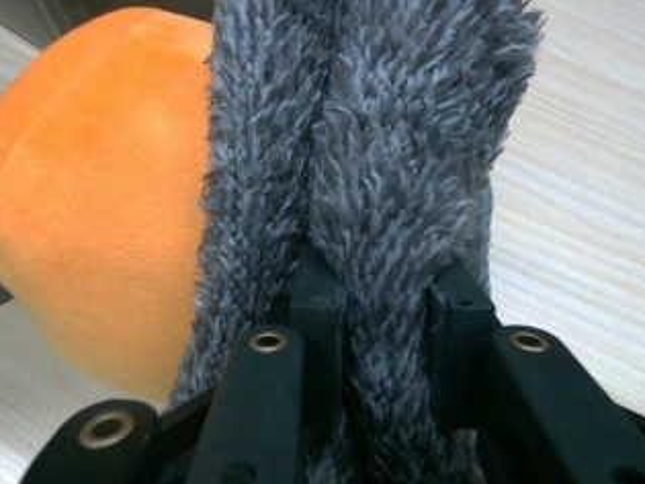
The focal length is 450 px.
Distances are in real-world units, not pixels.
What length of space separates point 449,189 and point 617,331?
0.177 metres

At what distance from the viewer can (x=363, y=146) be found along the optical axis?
0.254 feet

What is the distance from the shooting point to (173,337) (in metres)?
0.099

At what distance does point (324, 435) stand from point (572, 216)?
20.8 centimetres

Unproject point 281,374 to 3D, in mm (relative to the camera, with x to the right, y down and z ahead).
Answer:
(-6, 18, 62)

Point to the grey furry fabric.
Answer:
(371, 150)

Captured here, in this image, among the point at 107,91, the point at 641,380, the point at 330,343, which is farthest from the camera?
the point at 641,380

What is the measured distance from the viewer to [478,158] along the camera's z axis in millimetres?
82

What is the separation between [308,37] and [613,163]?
0.243 m

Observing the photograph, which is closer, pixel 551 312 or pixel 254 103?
pixel 254 103

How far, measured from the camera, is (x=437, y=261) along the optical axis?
3.12 inches

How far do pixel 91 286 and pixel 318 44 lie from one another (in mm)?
67

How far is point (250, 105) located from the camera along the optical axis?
0.080 metres

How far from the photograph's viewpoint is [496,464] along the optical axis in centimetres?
6.8

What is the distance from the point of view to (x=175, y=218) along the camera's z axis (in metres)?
0.095

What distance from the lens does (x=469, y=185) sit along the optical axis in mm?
82

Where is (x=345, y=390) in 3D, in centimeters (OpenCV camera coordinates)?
(0.4, 2.7, 8.1)

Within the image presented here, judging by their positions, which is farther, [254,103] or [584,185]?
[584,185]
